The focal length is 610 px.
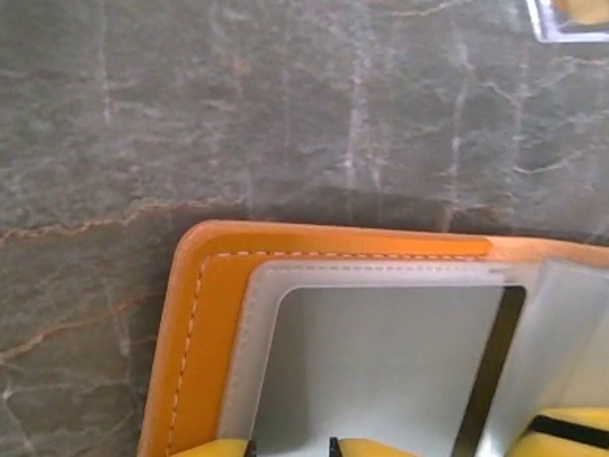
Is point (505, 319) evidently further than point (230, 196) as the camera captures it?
Yes

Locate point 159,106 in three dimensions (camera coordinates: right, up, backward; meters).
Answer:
(-0.019, 0.016, -0.078)

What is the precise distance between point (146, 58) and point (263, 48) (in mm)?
16

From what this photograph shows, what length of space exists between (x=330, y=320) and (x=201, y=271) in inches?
0.94

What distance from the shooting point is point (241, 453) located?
83mm

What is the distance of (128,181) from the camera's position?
79 millimetres

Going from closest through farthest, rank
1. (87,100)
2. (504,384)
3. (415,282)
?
(87,100), (415,282), (504,384)

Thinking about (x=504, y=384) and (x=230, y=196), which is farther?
(x=504, y=384)

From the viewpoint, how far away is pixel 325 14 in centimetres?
8.5

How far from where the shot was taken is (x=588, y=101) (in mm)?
119

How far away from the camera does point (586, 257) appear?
0.419 feet

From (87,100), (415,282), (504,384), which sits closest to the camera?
(87,100)

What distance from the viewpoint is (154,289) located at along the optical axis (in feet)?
0.28

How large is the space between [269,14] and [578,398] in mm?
102

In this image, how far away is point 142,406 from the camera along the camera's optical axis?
91 millimetres

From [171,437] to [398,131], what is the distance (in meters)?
0.06

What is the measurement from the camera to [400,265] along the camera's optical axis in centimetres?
9.7

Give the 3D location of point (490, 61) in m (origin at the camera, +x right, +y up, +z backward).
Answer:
(0.031, 0.028, -0.103)

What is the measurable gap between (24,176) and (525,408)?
104mm

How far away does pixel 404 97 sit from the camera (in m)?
0.10

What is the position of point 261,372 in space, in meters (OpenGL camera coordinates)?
(-0.006, -0.021, -0.088)

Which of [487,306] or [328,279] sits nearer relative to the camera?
[328,279]

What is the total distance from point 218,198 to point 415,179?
3.6 centimetres
